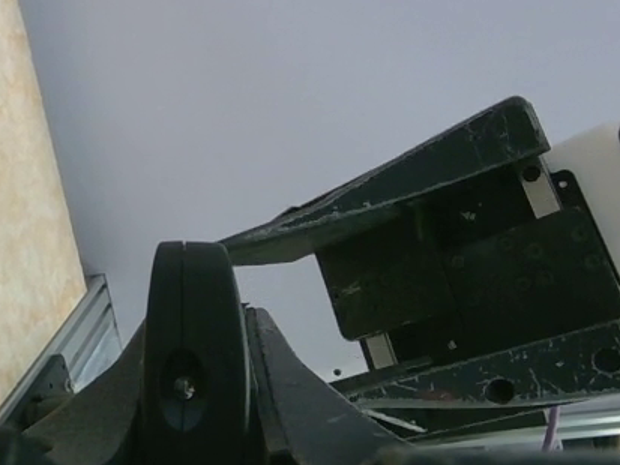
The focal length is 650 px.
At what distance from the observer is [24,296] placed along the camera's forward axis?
0.62 meters

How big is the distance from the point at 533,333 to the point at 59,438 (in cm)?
19.4

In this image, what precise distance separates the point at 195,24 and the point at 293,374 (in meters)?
0.74

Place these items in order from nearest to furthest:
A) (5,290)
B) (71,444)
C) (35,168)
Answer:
(71,444)
(5,290)
(35,168)

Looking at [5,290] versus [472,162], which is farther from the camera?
[5,290]

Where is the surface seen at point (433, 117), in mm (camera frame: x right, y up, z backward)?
(147, 141, -828)

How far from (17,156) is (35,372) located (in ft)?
0.74

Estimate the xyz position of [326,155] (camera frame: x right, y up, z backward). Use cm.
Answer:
(1.8, 9.8, -83.6)

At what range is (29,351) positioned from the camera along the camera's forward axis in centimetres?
61.4

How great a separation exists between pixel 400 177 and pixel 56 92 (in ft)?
2.25

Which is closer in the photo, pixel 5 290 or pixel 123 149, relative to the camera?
pixel 5 290

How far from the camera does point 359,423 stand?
0.09 metres

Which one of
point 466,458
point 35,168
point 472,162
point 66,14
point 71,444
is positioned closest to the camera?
point 466,458

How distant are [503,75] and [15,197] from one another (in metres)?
0.58

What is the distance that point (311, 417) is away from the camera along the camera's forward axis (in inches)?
3.54

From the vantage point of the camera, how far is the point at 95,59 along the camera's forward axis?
2.578 feet

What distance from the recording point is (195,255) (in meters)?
0.09

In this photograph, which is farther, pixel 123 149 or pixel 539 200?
pixel 123 149

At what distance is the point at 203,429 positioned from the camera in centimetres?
7.8

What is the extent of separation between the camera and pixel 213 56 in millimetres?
793

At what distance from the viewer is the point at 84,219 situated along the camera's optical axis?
847 millimetres

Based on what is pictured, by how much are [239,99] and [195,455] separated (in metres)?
0.76

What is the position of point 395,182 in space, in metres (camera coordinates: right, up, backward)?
(0.028, 0.017, -0.229)
